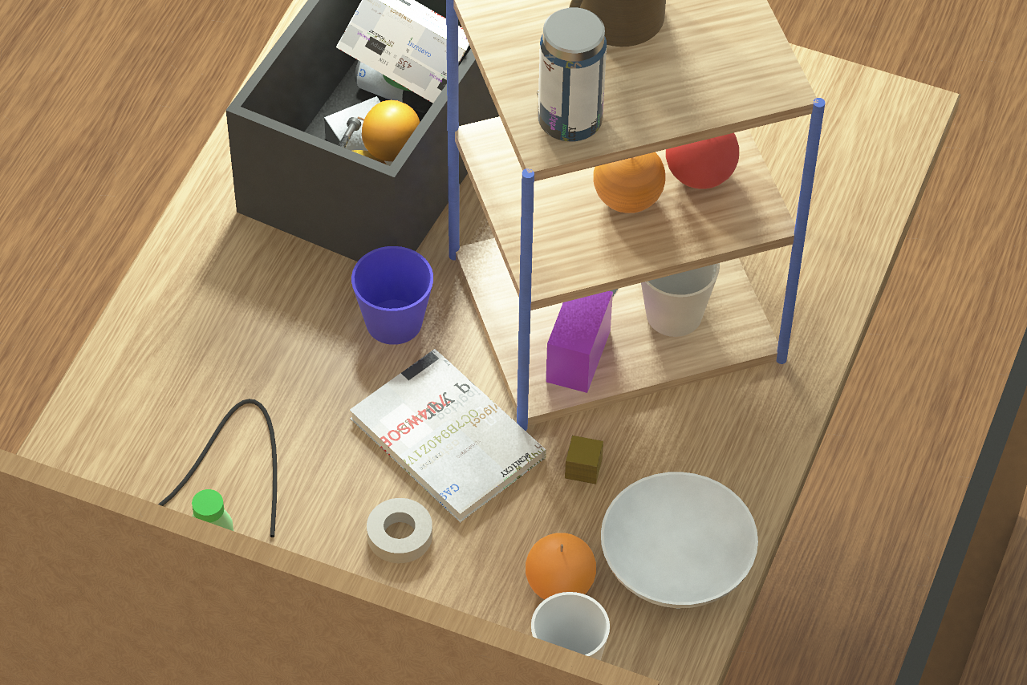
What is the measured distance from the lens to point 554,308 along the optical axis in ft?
10.022

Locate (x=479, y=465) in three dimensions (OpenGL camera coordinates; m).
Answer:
(-0.035, -0.126, -2.932)

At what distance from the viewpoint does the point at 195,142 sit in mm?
4229

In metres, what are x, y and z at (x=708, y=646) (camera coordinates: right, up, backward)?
(0.192, -0.300, -2.828)

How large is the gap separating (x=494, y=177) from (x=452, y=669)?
685 millimetres

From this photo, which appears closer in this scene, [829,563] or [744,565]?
[744,565]

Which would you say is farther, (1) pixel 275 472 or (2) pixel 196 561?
(1) pixel 275 472

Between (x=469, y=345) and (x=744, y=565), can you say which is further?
(x=469, y=345)

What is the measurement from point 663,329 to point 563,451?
17.6 cm

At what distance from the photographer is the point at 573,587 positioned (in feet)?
9.230

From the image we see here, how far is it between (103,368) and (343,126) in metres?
0.390

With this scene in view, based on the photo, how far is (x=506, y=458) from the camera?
2937 mm

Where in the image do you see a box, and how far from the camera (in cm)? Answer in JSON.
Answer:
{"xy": [402, 43], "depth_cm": 305.4}

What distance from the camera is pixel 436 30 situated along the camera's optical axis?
120.47 inches

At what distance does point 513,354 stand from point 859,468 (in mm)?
1011

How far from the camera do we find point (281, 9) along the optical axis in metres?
4.388

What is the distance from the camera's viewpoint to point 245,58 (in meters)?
4.329

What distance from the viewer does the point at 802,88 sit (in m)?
2.713
